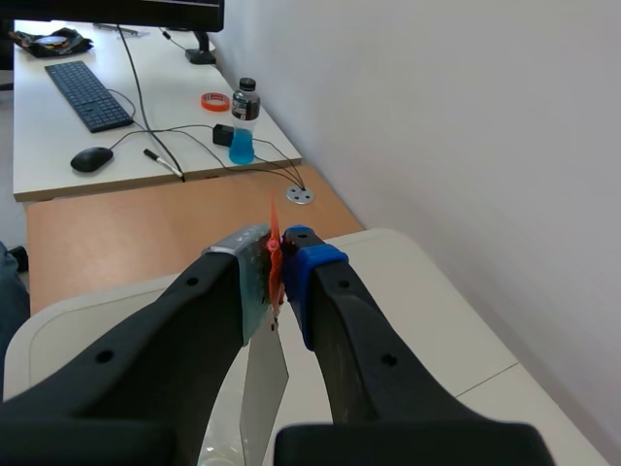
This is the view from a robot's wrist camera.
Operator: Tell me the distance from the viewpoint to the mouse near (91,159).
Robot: About 89.8cm.
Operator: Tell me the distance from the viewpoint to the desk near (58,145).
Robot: About 94.2cm.
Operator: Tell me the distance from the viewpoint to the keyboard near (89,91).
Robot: About 112.1cm.
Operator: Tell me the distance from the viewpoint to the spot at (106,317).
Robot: About 42.4cm.
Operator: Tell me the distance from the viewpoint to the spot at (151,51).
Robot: About 144.3cm.
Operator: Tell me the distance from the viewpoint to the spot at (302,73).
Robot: About 106.7cm.
